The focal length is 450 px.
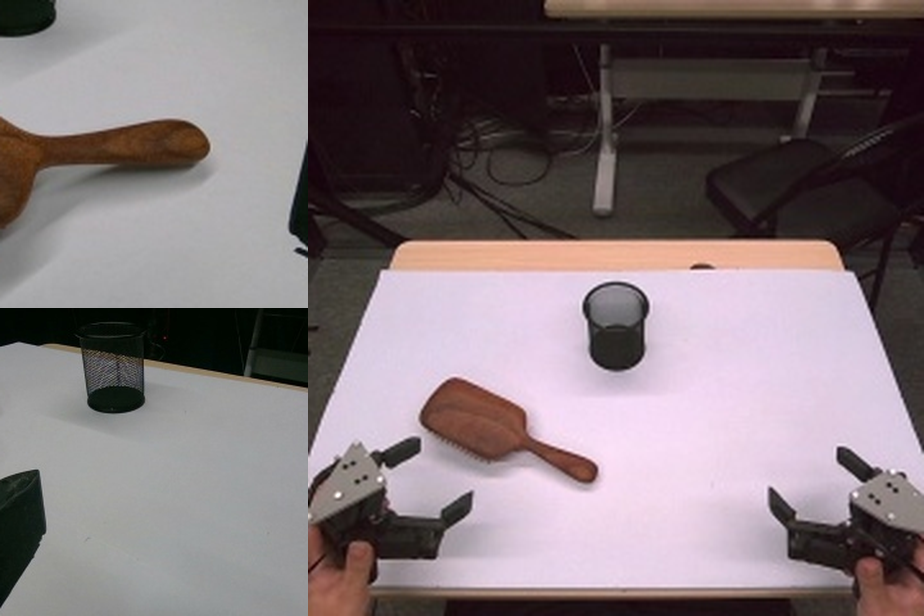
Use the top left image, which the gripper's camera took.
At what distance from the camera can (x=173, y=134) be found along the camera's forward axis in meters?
0.25

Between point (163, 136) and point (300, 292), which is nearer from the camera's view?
point (300, 292)

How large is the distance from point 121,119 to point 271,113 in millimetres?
105

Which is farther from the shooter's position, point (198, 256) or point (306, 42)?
point (306, 42)

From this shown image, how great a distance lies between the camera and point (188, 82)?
34.0 cm

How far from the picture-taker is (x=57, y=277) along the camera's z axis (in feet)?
0.64

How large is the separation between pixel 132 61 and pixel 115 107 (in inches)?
2.51

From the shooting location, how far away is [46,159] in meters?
0.21

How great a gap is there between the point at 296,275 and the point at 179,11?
280mm

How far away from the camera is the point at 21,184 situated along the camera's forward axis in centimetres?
18.9

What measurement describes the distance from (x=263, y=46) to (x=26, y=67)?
0.20 m

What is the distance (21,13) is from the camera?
33.4 centimetres

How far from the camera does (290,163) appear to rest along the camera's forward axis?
0.960 ft

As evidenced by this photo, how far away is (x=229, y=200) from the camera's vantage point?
256 millimetres

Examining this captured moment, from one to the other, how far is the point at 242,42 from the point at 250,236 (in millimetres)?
213

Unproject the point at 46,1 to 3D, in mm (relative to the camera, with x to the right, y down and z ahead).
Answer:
(-84, -121, 346)

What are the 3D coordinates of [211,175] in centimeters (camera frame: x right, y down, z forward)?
(3.0, 1.2, 26.8)

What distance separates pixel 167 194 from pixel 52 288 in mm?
85

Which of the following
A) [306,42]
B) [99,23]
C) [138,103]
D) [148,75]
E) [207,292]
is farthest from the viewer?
[306,42]

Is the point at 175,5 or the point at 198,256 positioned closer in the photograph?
the point at 198,256

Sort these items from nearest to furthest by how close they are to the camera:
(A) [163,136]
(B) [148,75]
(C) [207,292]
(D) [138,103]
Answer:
(C) [207,292]
(A) [163,136]
(D) [138,103]
(B) [148,75]

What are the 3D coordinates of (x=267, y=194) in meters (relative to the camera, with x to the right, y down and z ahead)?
(0.059, 0.022, 0.267)

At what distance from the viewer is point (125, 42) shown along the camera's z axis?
367 mm
